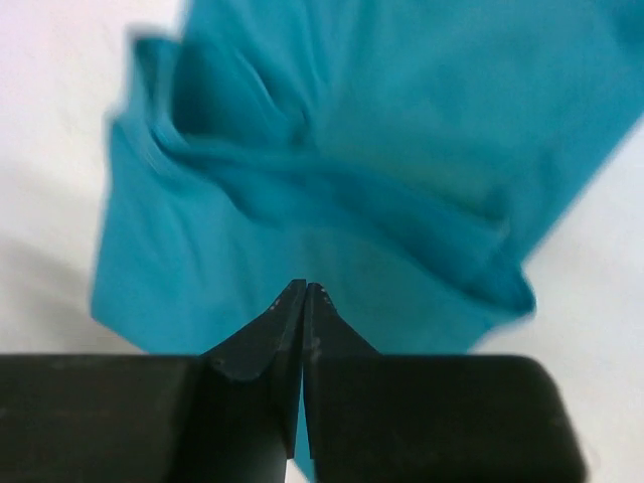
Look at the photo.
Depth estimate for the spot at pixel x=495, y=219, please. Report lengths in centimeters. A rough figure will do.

21cm

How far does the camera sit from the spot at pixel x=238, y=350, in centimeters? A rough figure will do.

8cm

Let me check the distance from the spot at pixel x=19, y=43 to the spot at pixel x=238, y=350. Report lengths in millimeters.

262mm

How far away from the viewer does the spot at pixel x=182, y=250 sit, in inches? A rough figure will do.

10in

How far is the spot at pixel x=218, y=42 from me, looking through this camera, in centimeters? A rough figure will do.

21cm

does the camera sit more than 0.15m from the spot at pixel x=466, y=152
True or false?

true

